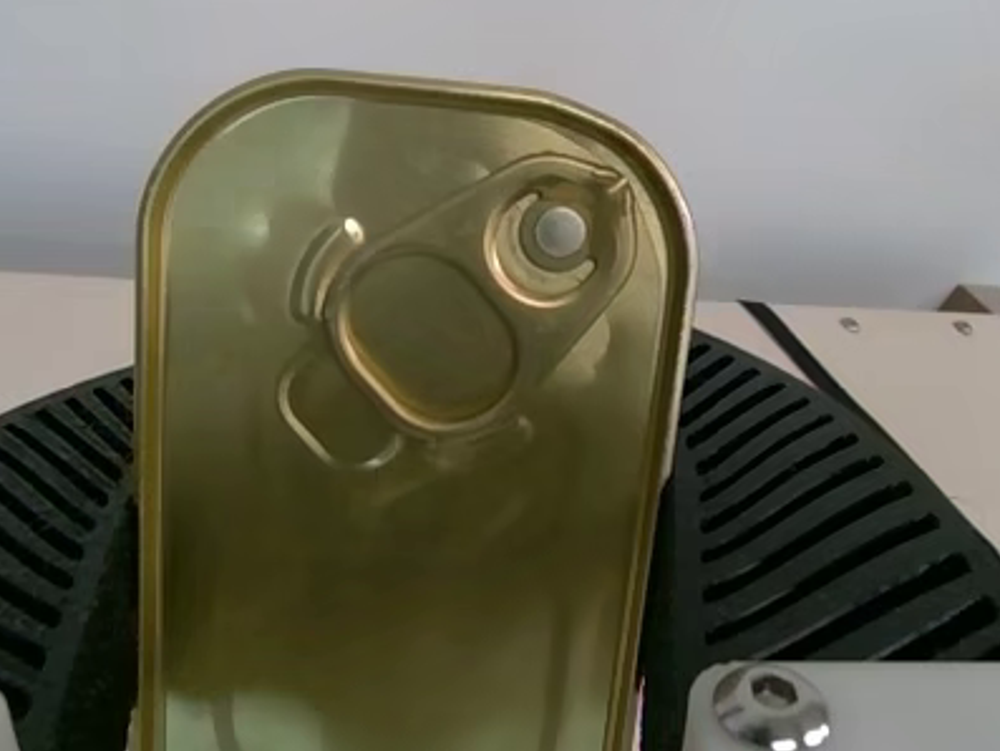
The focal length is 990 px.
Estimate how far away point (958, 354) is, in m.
0.69
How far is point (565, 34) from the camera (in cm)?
47.3
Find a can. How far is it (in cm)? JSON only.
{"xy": [416, 286], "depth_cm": 9.6}
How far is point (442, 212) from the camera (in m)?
0.10
